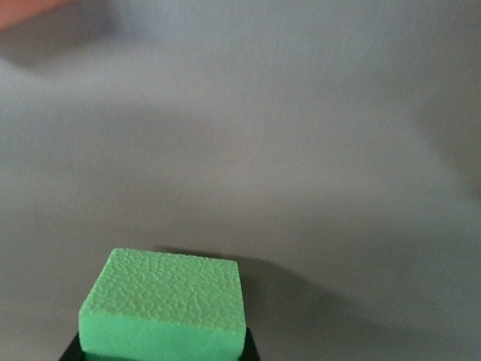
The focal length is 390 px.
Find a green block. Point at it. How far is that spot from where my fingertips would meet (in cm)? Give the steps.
Where the fingertips would meet: pixel (165, 357), depth ≈ 16.4 cm
Green block: pixel (163, 322), depth ≈ 13.5 cm
Forward = object depth - fingertip depth = 13.5 - 16.4 = -2.9 cm
Right of the fingertips ≈ 0.1 cm
Down from the fingertips ≈ -2.4 cm
Straight-line distance = sqrt(forward^2 + right^2 + down^2) = sqrt((-2.9)^2 + 0.1^2 + (-2.4)^2) = 3.8 cm
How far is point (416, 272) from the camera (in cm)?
18.8
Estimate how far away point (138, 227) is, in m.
0.203
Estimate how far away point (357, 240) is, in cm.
18.7
